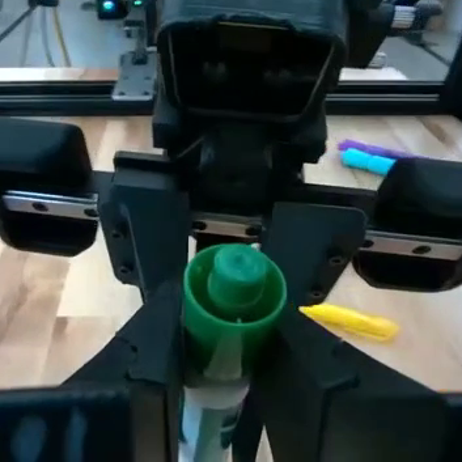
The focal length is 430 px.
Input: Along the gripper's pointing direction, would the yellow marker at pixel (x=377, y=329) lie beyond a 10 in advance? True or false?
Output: False.
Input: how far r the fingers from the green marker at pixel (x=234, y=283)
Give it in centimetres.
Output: 3.4
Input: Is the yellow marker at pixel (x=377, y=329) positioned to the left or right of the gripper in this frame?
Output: right
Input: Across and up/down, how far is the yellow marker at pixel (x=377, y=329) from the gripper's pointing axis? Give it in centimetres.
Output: right: 11.9, down: 10.2
